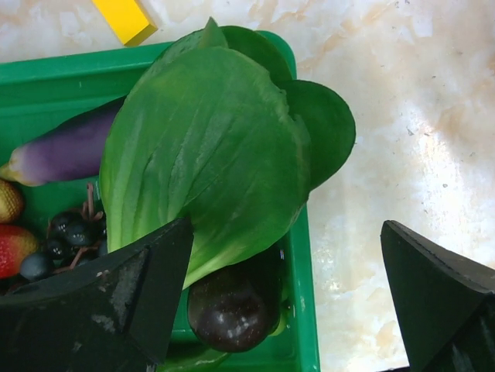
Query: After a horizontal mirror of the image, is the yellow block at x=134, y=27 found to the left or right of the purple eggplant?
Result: left
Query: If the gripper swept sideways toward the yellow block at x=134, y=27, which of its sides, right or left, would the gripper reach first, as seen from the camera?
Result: right
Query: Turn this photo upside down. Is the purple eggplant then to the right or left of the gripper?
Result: right
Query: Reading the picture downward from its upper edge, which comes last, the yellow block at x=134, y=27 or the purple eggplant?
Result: the purple eggplant
